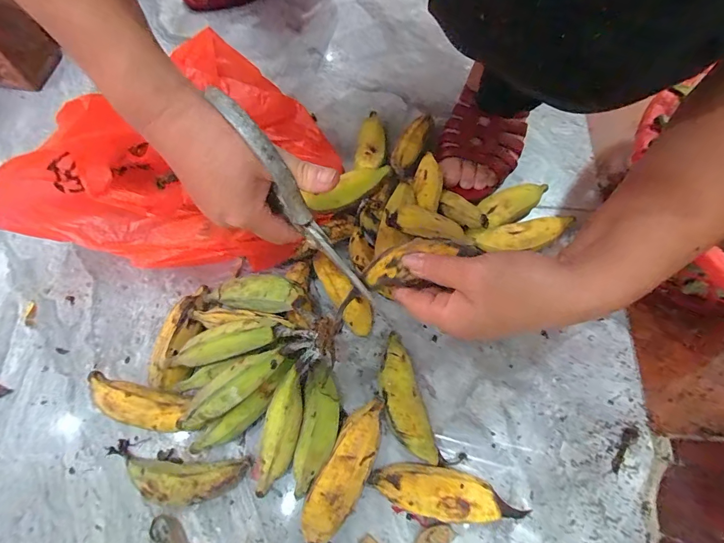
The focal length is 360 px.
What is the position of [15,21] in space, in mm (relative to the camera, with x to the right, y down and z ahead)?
(-427, -308, 450)

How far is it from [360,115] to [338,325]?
323 mm

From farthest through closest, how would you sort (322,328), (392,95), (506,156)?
1. (392,95)
2. (506,156)
3. (322,328)

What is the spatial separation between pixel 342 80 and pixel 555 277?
1.417 ft

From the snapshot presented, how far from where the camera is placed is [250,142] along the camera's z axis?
9.37 inches

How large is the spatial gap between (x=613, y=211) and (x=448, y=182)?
0.215 metres

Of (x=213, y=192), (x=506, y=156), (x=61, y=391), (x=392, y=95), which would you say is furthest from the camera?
(x=392, y=95)

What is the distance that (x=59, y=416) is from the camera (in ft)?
1.132

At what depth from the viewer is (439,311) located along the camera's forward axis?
254 millimetres

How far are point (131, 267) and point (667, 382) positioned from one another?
0.579 metres

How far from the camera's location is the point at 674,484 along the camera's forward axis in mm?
317

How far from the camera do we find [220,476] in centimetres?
30.6

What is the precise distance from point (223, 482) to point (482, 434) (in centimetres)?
23.6

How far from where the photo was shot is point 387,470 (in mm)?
319

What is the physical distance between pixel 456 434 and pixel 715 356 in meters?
0.289

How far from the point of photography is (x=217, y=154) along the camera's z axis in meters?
0.235

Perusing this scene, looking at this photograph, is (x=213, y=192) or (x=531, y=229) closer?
(x=213, y=192)

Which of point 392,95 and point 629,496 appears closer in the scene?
point 629,496

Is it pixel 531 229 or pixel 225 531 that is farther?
pixel 531 229

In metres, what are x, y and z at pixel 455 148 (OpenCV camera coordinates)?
(0.109, -0.144, 0.429)

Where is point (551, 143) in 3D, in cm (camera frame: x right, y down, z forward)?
(24.4, -16.5, 47.0)

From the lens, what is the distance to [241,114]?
0.238 m

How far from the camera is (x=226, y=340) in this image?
31.3 centimetres
